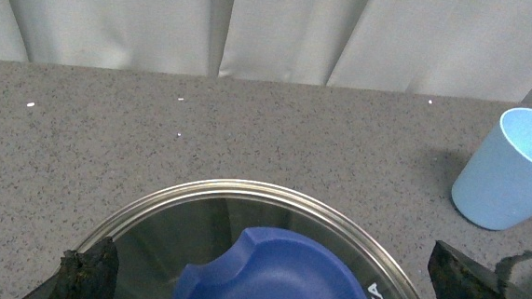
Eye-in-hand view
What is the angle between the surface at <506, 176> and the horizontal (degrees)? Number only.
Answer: 84
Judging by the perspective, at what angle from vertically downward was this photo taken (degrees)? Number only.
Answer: 47
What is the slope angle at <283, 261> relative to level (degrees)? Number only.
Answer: 32
